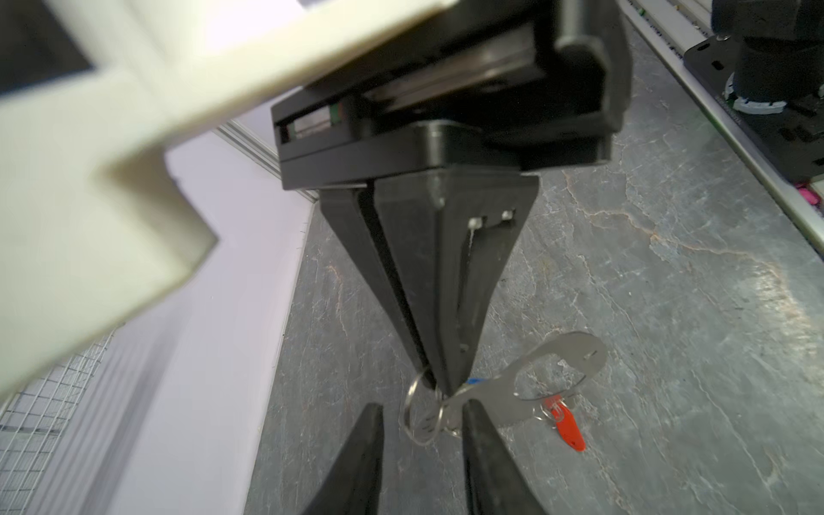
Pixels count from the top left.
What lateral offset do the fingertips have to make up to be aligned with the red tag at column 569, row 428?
14.0 cm right
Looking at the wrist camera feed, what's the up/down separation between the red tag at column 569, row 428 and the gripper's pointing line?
16.1 cm down
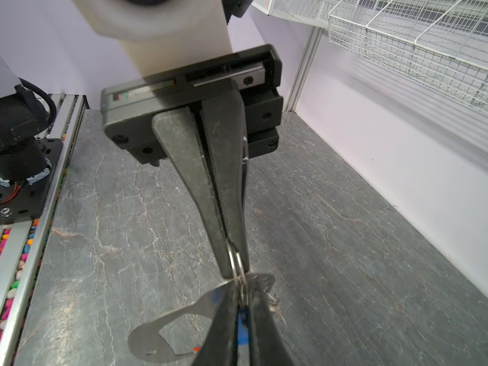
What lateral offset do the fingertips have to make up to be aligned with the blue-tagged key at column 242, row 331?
0.1 cm right
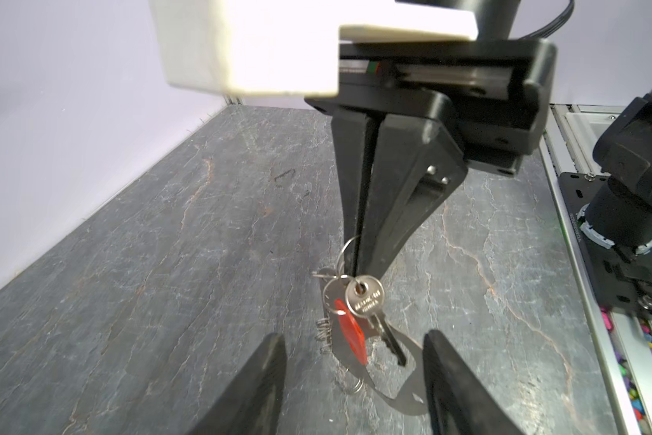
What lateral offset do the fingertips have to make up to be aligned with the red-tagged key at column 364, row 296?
0.8 cm right
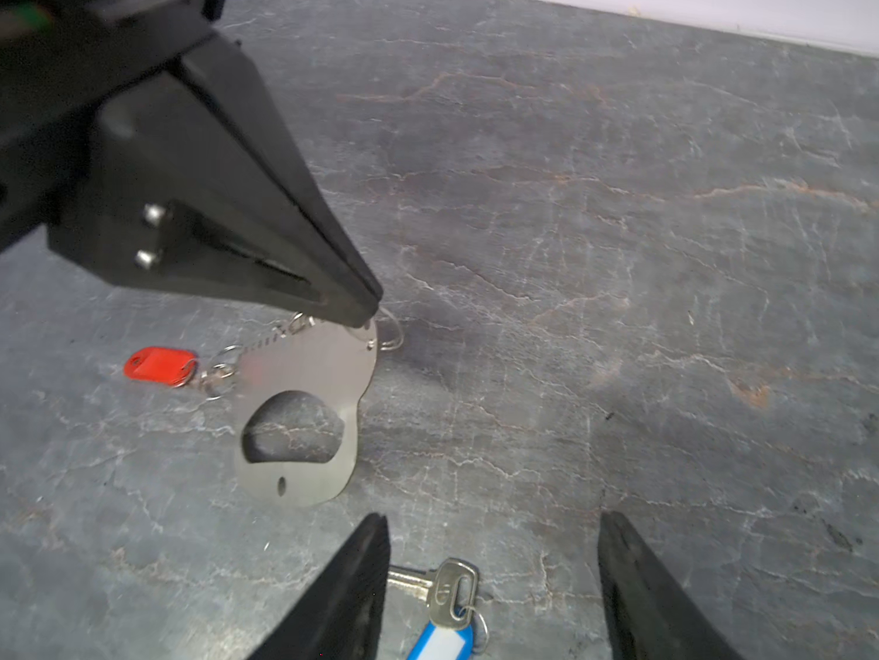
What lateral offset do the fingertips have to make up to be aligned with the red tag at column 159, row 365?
21.8 cm left
